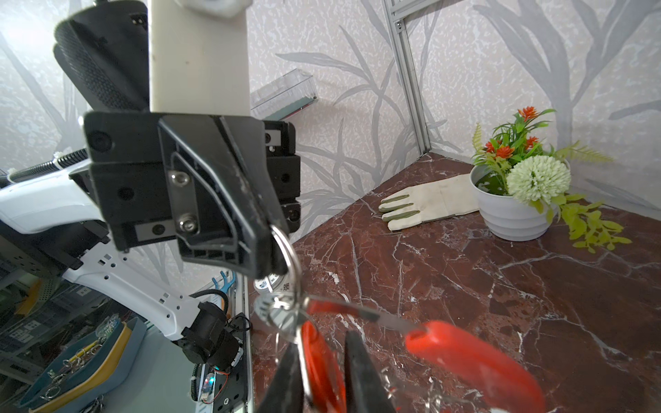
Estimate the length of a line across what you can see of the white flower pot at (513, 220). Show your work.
Physical size: about 13.9 cm
Opposite edges: (472, 186), (538, 237)
Apparent size = sqrt((538 - 472)^2 + (237 - 186)^2) = 83 px
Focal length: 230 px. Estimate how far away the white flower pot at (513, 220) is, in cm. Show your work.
Distance = focal length * physical size / apparent size = 230 * 13.9 / 83 = 38.5 cm
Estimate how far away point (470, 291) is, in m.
0.401
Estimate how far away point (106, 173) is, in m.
0.104
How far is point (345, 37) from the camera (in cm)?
64.3
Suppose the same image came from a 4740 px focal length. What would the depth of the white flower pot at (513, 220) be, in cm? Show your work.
Distance = focal length * physical size / apparent size = 4740 * 13.9 / 83 = 793.8 cm
